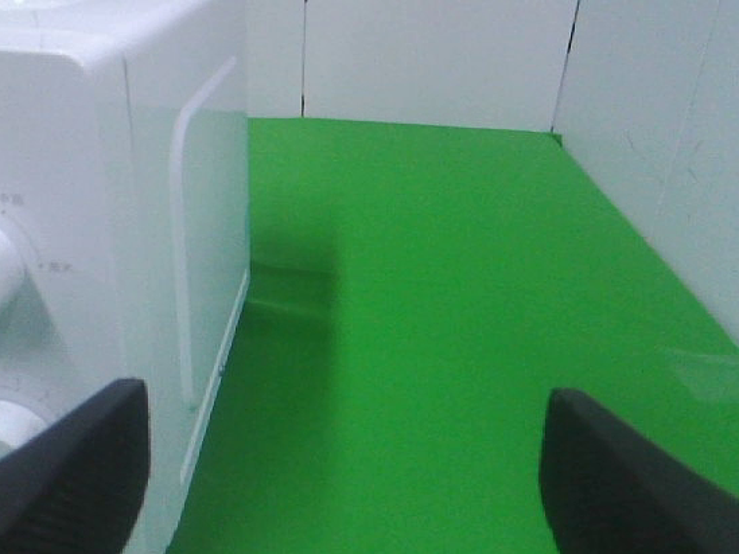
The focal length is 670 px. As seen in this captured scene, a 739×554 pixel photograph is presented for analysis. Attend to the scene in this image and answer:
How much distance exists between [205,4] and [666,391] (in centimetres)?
39.5

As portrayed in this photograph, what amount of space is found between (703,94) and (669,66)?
0.230 feet

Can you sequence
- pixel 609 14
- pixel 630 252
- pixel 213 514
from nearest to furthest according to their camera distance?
pixel 213 514
pixel 630 252
pixel 609 14

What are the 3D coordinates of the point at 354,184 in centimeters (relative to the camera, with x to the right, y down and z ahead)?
(-1.7, -10.9, 78.7)

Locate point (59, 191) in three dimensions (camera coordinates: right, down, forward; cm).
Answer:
(-9.4, -2.6, 20.3)

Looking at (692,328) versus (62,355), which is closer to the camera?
(62,355)

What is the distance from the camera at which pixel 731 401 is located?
48.2 centimetres

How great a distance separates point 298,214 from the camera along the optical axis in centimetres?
69.8

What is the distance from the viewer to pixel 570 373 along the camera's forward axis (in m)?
0.497

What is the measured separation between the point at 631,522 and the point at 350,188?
0.692 metres

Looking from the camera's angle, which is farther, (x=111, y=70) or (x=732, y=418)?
(x=732, y=418)

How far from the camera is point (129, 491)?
10.6 centimetres

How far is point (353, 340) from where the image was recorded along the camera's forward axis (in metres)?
0.507

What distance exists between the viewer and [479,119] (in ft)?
3.191

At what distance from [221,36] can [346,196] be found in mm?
398

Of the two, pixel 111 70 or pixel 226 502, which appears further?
pixel 226 502

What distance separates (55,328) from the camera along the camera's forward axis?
0.225m

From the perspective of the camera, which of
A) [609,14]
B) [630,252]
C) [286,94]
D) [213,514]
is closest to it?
[213,514]

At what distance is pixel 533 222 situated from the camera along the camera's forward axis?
2.391ft

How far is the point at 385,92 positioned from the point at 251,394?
618 mm

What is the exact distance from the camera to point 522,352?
1.681 ft

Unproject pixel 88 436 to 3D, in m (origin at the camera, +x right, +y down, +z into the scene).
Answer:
(-0.037, 0.021, 0.089)

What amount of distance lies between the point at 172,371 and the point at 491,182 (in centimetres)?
59.9
